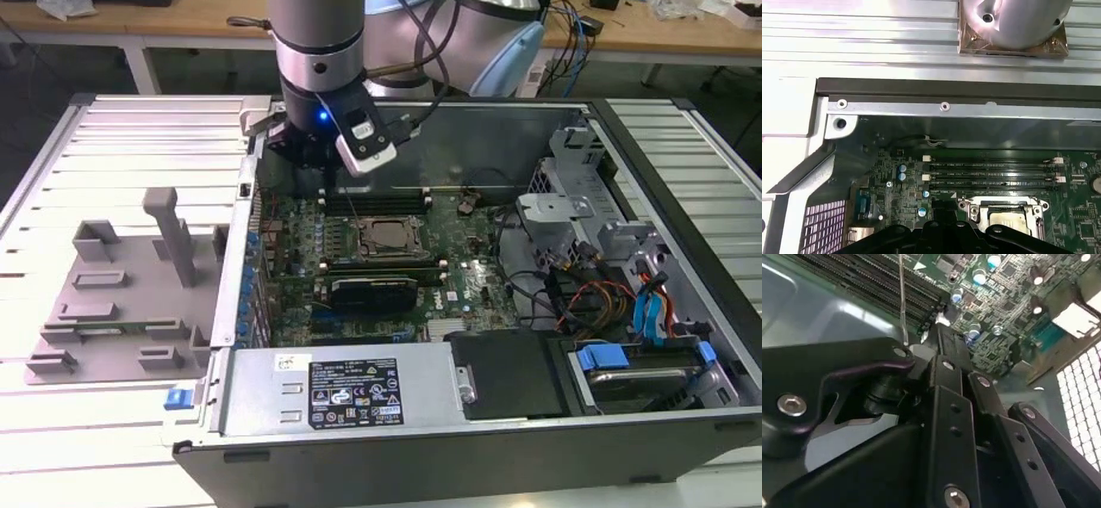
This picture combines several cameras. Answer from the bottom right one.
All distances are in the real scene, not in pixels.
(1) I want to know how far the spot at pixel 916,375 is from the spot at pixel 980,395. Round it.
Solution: 1 inch.
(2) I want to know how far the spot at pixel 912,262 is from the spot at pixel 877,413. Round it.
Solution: 5 inches.
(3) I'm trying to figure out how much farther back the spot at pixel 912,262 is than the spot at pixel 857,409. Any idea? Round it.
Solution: 4 inches.
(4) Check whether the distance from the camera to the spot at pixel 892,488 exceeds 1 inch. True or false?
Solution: True.
